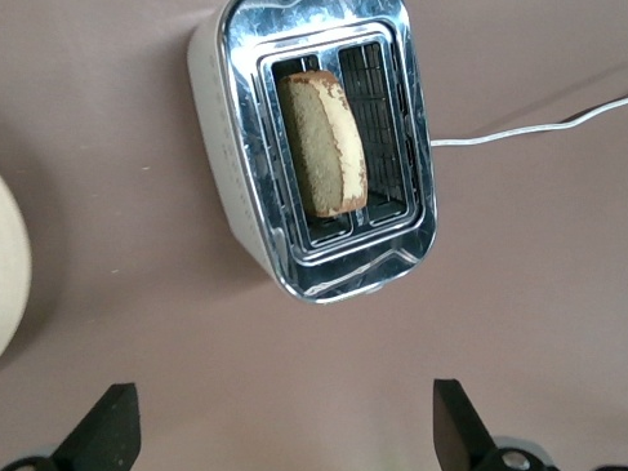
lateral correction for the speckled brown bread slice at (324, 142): right
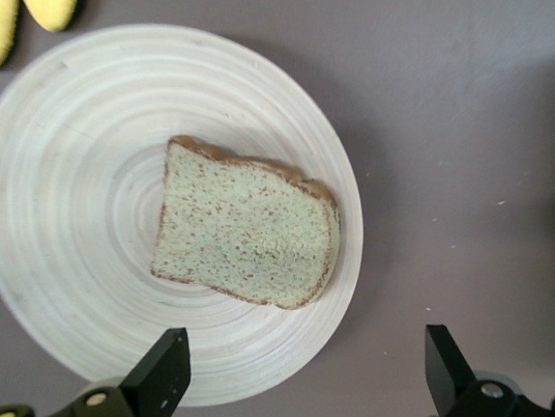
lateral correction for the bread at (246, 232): left
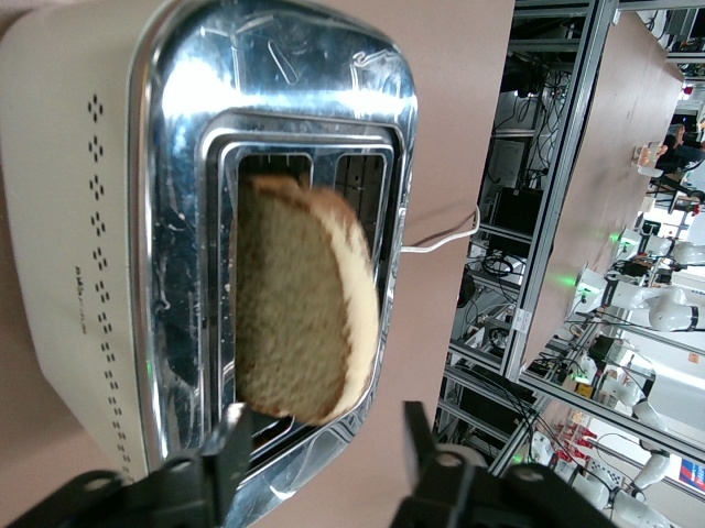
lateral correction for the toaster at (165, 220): left
